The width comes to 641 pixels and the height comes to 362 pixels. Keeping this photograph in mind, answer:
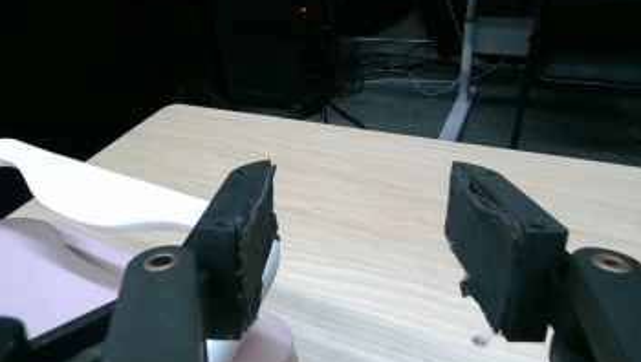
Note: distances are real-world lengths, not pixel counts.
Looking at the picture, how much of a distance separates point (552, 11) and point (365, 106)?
3.115ft

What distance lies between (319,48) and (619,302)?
1.745 meters

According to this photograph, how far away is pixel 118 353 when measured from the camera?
0.050m

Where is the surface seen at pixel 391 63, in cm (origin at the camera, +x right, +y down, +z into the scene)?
(39.2, -65.6, 217.4)

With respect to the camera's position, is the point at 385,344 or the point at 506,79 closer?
the point at 385,344

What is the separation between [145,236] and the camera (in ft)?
1.484

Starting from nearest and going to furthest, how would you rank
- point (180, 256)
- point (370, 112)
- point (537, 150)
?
point (180, 256)
point (537, 150)
point (370, 112)

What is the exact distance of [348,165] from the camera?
0.513 metres

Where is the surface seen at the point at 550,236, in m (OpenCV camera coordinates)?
(0.040, 0.010, 0.069)

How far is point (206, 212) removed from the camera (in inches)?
3.05

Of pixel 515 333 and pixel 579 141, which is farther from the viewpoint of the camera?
pixel 579 141

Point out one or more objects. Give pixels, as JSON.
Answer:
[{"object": "handle", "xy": [77, 189]}]

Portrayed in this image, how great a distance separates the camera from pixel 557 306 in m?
0.069

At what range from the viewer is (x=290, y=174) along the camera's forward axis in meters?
0.512

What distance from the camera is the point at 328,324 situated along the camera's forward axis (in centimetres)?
34.3

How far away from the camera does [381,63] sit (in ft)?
7.190

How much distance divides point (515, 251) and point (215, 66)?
1811 millimetres

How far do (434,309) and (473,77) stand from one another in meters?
1.800
